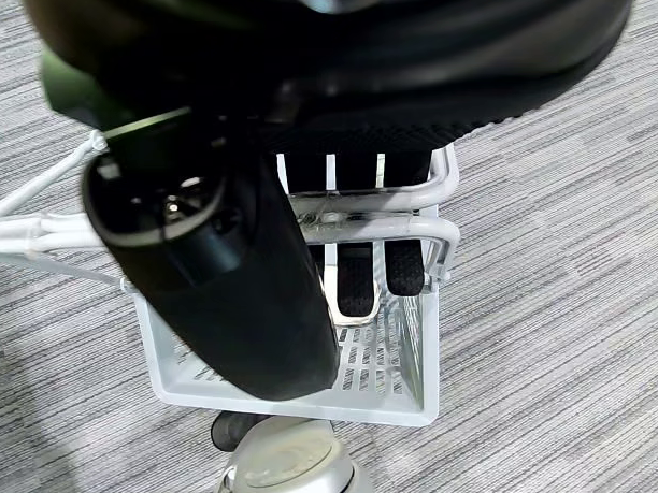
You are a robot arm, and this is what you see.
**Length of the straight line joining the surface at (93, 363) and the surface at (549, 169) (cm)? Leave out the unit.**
92.7

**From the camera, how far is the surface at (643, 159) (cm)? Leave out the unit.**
69.9

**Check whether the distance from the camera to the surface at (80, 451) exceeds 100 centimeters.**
no

